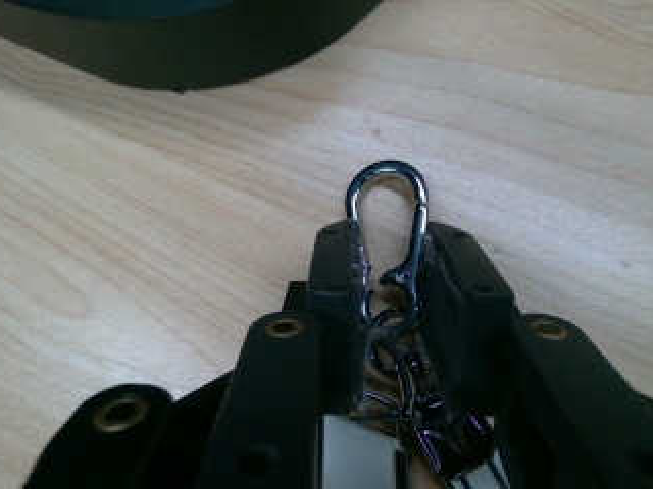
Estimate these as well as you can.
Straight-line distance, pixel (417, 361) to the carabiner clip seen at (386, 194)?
around 49 millimeters
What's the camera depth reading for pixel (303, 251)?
around 119 millimeters
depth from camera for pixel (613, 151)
around 114 millimeters
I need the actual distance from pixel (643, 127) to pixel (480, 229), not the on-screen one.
around 54 millimeters
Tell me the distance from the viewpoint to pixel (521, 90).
around 121 millimeters
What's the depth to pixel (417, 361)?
around 87 millimeters
